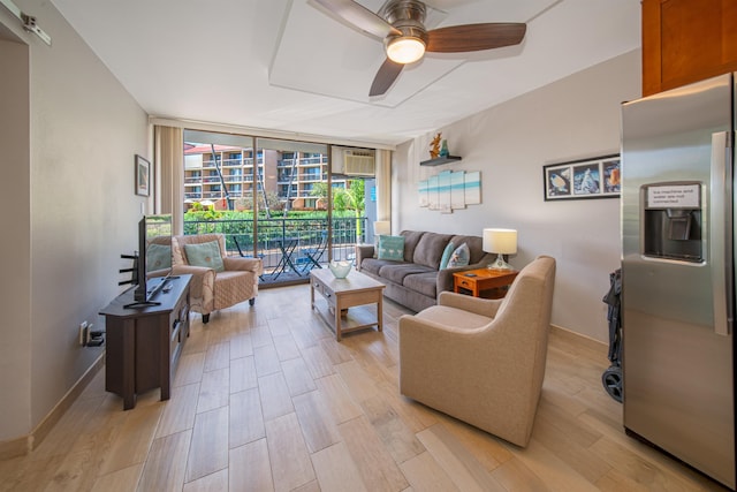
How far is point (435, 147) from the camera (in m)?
4.09
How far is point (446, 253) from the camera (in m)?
3.49
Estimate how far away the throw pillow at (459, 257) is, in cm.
326.6
